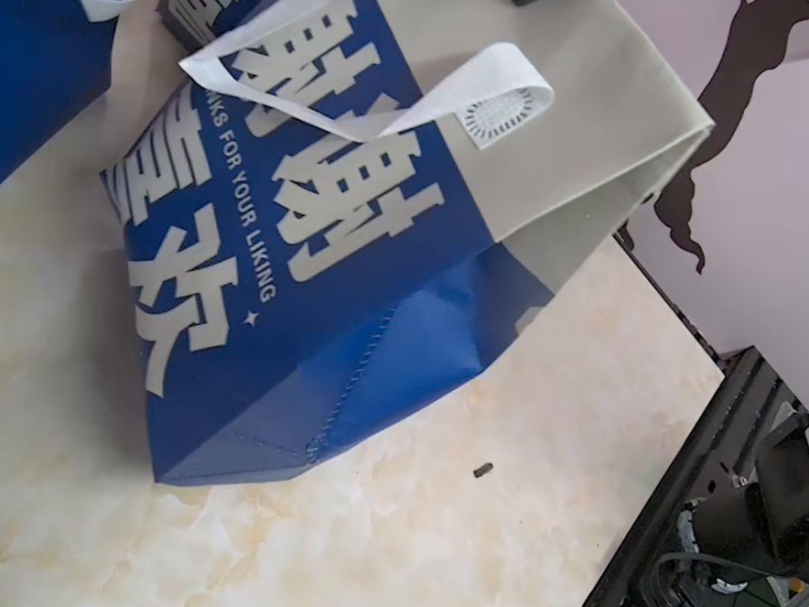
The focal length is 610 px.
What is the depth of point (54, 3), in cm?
28.5
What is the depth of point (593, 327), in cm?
58.6
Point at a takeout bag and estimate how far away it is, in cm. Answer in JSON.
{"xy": [408, 145], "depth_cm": 23.2}
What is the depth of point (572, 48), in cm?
21.6
